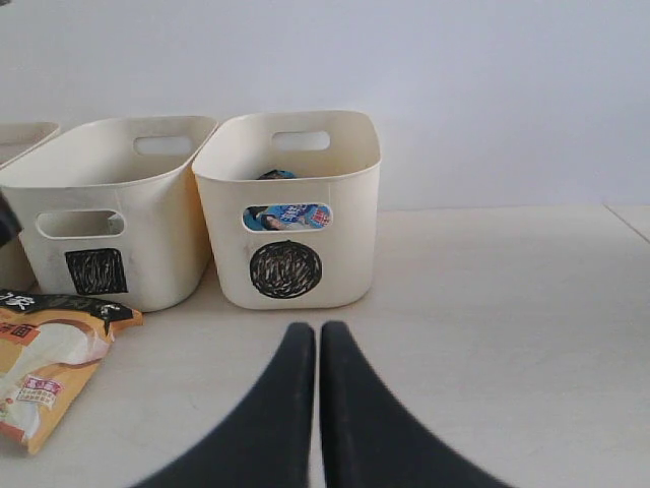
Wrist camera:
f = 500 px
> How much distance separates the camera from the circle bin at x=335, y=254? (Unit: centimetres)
47 centimetres.
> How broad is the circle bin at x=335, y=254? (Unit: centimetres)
16 centimetres.
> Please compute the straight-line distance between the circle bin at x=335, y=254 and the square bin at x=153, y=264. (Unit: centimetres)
18 centimetres.
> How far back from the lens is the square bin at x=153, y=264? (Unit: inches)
19 inches.
